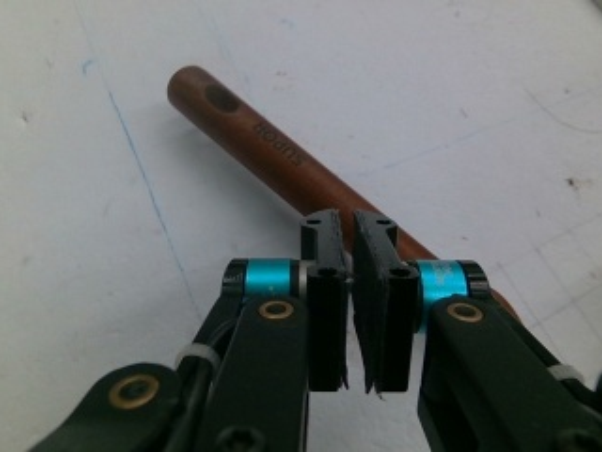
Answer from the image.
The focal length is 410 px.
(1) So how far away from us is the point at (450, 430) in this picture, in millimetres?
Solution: 68 mm
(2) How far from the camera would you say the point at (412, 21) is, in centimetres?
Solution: 21.4 cm
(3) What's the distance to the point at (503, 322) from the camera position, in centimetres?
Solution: 6.8 cm
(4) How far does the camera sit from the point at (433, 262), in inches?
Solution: 3.4 in
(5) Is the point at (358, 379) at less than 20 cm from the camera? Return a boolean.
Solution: True
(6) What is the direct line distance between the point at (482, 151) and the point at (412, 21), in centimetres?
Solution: 8.5 cm
